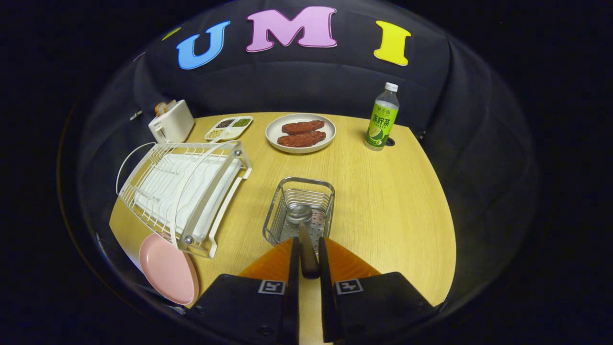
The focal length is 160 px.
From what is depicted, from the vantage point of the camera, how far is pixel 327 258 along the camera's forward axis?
0.103 meters

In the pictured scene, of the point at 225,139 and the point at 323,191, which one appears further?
the point at 225,139

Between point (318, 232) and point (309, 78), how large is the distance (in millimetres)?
609

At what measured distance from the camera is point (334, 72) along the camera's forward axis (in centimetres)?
47.2

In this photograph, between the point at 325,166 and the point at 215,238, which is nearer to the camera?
the point at 215,238

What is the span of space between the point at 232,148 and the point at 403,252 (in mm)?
411

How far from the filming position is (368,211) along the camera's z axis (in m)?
0.284

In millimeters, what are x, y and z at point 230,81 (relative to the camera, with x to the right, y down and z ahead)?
(-351, -488, 492)

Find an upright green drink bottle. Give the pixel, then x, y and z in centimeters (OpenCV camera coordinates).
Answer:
(382, 117), at (17.5, -17.1, 32.8)

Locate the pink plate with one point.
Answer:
(168, 268)

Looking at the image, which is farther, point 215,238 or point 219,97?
point 219,97

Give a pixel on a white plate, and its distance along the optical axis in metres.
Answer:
(273, 133), 0.441 metres

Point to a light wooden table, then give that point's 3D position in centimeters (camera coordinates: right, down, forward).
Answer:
(383,201), at (15.1, 5.3, 29.9)

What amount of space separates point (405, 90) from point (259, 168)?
70.1 centimetres

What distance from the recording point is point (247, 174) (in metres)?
0.336

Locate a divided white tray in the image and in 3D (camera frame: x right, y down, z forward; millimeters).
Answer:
[229, 128], at (-281, -199, 466)

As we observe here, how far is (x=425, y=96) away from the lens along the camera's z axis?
0.493 metres

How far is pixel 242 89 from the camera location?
0.532 m

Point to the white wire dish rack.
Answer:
[181,187]

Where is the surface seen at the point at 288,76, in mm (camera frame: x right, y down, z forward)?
(-90, -464, 494)

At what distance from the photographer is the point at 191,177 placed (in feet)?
1.044

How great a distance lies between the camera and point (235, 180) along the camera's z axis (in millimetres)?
325

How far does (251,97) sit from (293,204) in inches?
23.49
